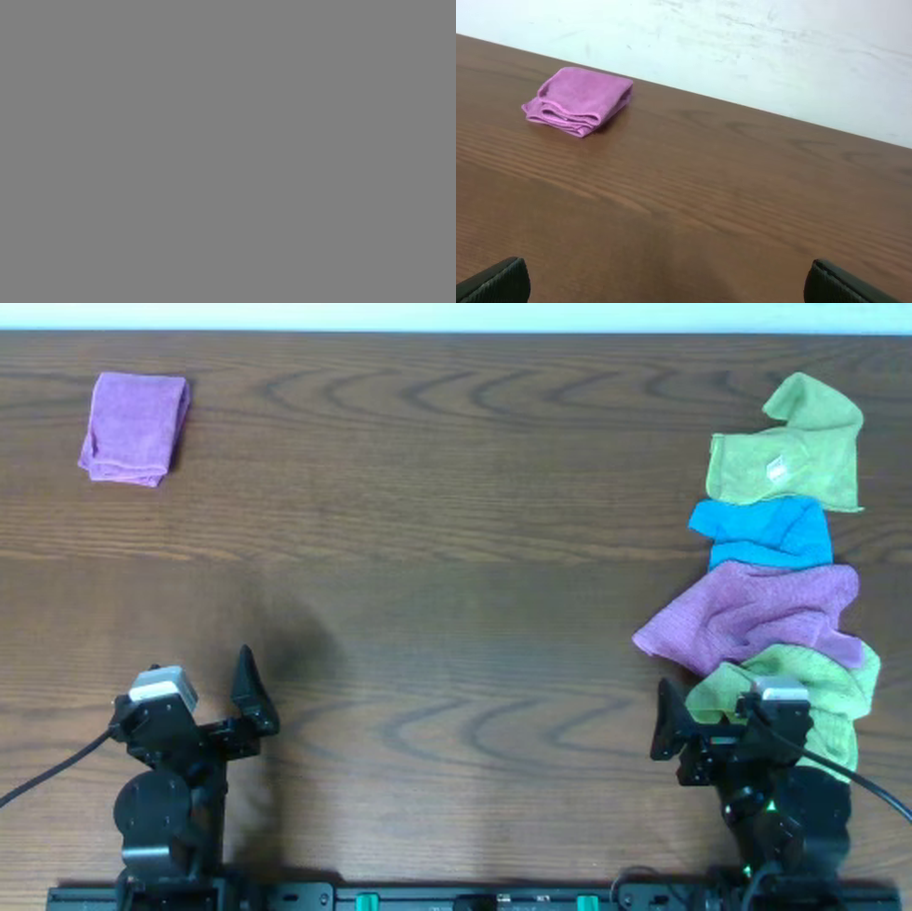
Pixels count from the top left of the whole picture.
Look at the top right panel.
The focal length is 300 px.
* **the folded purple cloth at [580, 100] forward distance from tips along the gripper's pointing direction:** 0.36 m
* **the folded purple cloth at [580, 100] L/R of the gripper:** Left
